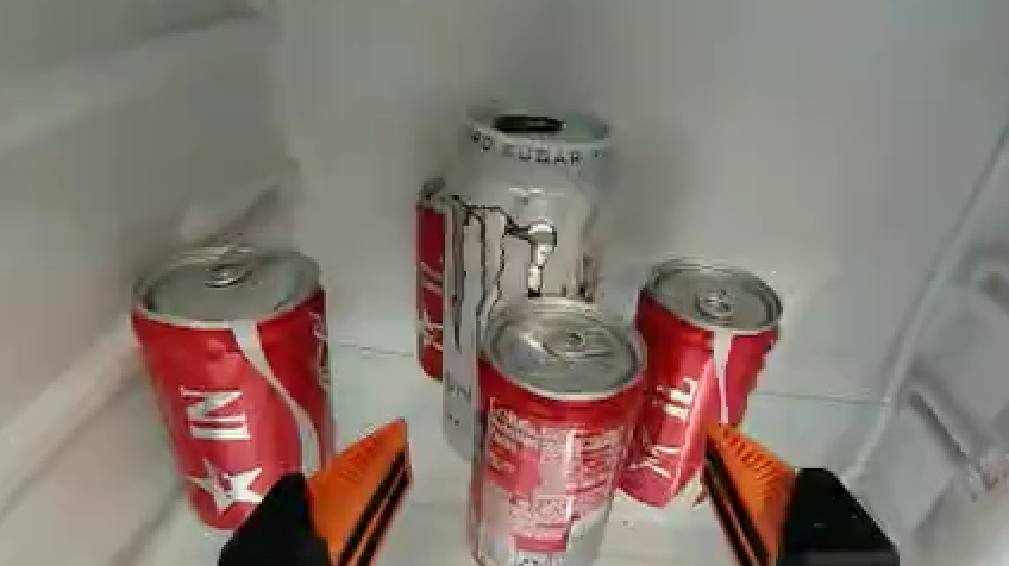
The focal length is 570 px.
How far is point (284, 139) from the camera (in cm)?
29.1
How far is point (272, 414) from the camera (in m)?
0.196
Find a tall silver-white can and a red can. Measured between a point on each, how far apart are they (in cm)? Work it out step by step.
Tall silver-white can: at (524, 179), depth ≈ 19.7 cm
Red can: at (705, 319), depth ≈ 21.4 cm
Offset across the image ≈ 8.3 cm
Depth offset = 21.4 − 19.7 = 1.7 cm
Total distance = √(offset across the image² + depth offset²) = √(8.3² + 1.7²) = 8.5 cm
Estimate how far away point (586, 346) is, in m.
0.190
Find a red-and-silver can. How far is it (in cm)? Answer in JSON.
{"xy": [229, 322], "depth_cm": 17.4}
